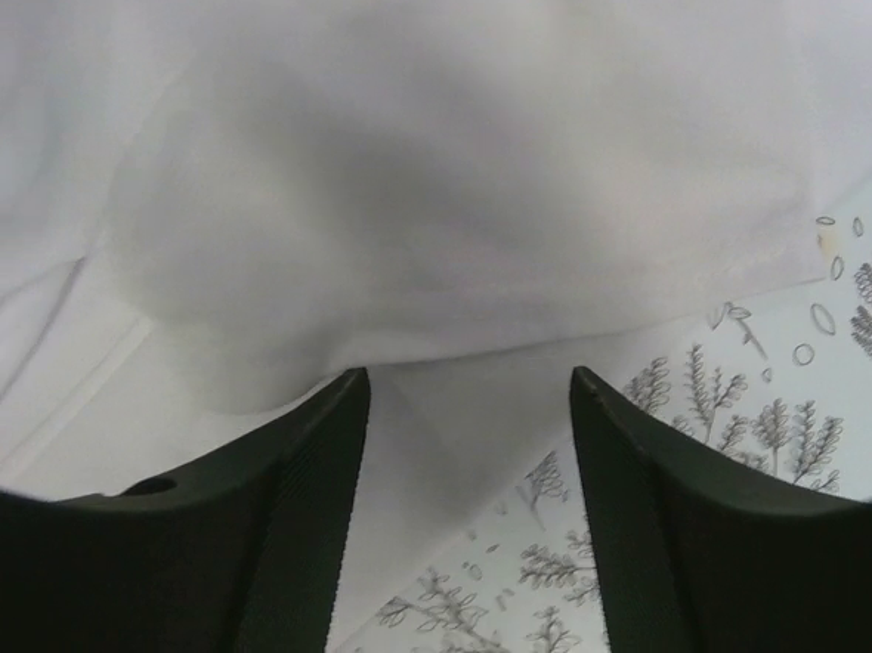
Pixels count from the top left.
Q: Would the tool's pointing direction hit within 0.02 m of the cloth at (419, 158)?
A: no
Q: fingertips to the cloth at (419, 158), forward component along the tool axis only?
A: 41 mm
